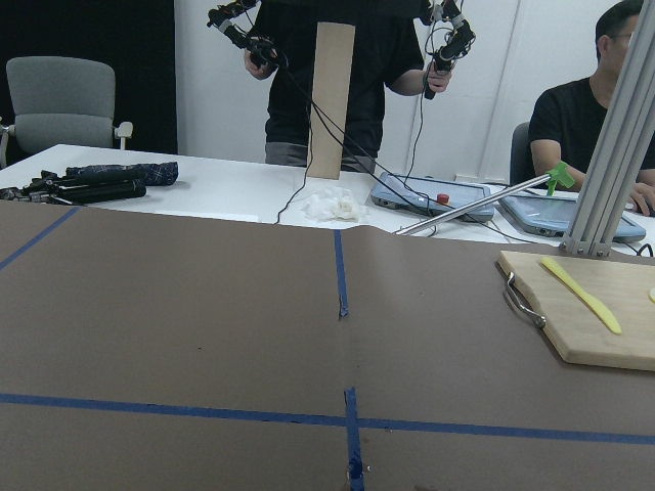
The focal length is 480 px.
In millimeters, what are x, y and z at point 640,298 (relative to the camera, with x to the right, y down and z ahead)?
(400, 64, 607)

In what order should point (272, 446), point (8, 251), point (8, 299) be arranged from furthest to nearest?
point (8, 251) > point (8, 299) > point (272, 446)

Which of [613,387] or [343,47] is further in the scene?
[343,47]

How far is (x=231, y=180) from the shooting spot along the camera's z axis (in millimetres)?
1235

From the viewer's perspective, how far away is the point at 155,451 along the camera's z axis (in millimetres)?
350

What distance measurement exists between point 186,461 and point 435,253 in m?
0.474

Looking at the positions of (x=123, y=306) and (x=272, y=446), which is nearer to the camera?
(x=272, y=446)

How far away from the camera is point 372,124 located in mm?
1631

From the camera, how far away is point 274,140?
160.8cm

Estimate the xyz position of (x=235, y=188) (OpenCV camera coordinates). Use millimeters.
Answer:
(-229, -148, 1182)

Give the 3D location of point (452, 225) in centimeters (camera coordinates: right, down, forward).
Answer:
(28.7, -5.2, 109.6)

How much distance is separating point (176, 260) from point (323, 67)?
790mm

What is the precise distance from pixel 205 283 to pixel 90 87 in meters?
2.019

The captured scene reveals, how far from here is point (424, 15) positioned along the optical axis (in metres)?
1.182

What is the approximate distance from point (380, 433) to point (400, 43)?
1441 millimetres

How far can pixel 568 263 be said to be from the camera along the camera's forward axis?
67.8cm

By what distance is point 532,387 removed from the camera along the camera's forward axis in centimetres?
45.7

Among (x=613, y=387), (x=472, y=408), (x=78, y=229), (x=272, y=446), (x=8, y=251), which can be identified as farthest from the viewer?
(x=78, y=229)

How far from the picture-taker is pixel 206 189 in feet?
3.786

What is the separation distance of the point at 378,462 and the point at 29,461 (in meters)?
0.249

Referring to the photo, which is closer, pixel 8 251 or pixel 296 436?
pixel 296 436

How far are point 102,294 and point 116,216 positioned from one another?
229mm

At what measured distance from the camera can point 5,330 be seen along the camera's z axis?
1.494 feet
